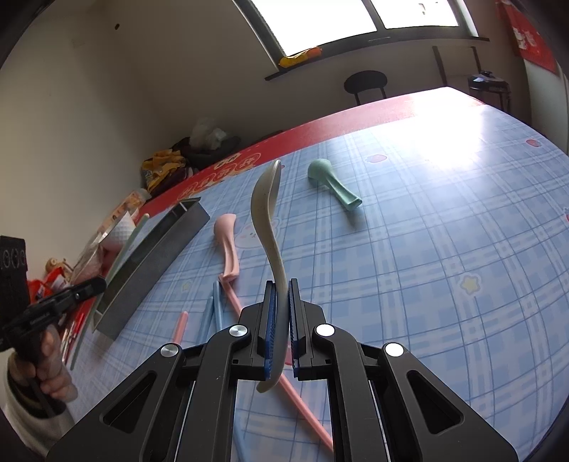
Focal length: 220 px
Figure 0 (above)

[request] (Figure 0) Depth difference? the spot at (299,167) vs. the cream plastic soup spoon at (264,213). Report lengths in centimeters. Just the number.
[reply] 21.4
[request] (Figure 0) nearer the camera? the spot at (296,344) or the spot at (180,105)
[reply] spot at (296,344)
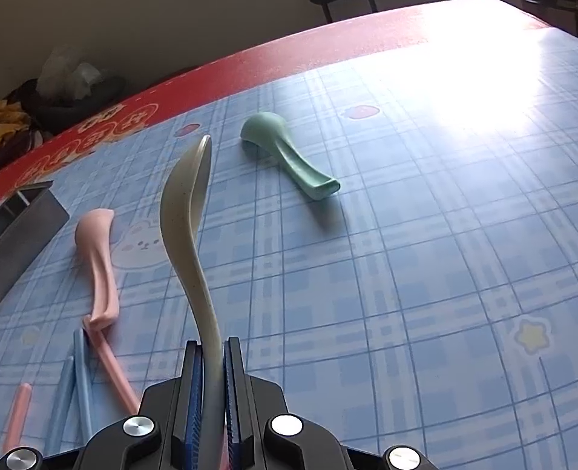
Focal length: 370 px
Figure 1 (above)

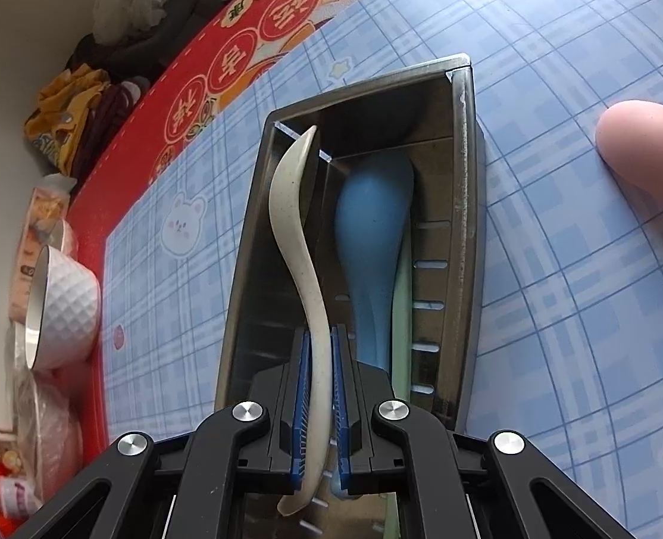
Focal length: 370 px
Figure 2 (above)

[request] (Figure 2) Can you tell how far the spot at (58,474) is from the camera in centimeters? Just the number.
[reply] 28.1
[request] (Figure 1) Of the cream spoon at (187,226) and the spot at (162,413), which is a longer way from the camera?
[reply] cream spoon at (187,226)
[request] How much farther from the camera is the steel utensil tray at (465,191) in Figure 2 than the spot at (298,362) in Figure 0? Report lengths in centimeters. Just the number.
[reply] 3.1
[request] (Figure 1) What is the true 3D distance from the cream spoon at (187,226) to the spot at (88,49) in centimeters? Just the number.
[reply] 137.4
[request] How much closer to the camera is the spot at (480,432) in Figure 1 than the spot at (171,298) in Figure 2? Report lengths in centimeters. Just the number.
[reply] 14.9
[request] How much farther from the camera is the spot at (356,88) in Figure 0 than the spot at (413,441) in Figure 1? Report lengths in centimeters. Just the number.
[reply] 82.1
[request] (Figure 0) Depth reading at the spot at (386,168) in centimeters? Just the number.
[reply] 23.6
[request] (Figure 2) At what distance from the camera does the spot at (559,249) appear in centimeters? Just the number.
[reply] 11.1
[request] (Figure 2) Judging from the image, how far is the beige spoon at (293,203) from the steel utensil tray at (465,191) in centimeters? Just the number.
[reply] 5.8
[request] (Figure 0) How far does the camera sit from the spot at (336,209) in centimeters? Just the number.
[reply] 22.5
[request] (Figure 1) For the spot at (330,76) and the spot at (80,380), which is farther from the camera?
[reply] spot at (330,76)
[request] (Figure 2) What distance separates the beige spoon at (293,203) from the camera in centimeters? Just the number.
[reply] 12.4
